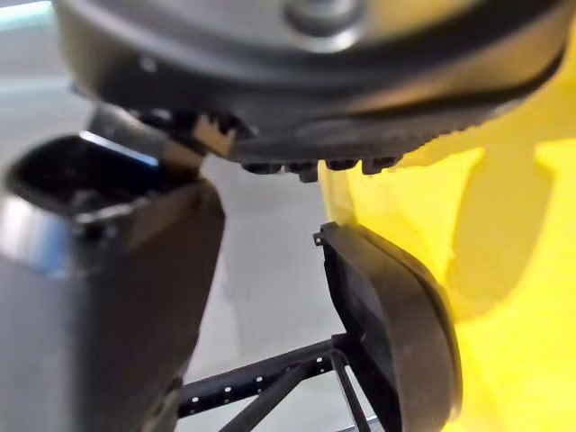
Camera-to-point at (398, 244) range?
(A) 4.9 inches
(B) 10.0 inches
-> (B)
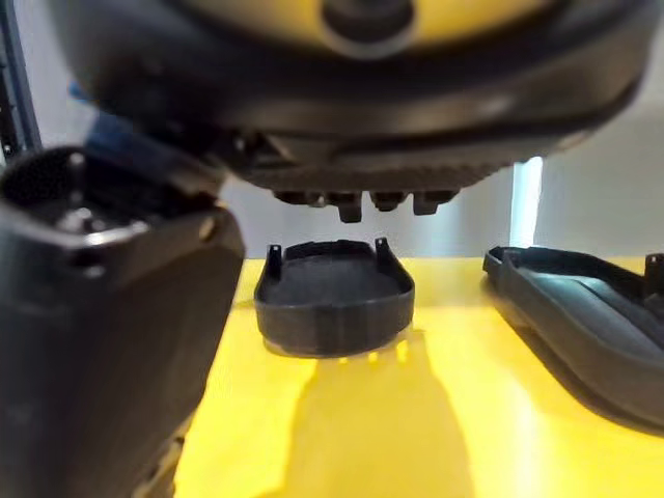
Camera-to-point at (411, 281) range?
(A) 9.2 inches
(B) 14.5 inches
-> (A)
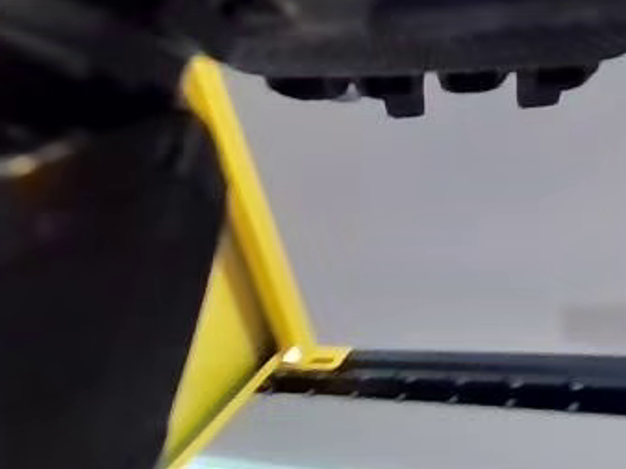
Camera-to-point at (47, 438) range?
(A) 2.4 inches
(B) 1.5 inches
(C) 4.0 inches
-> (A)
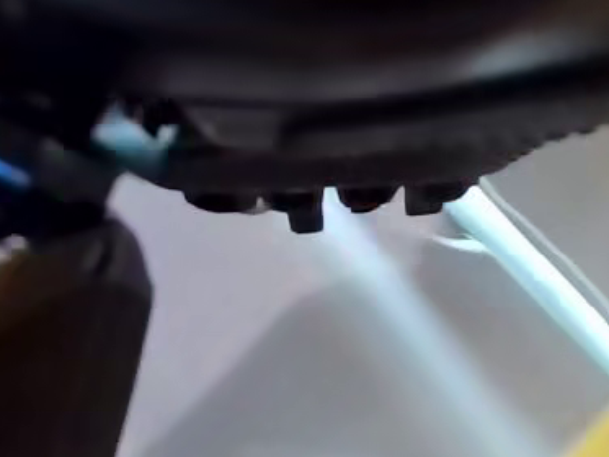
Camera-to-point at (263, 131) range?
(A) 2.4 inches
(B) 1.2 inches
-> (A)
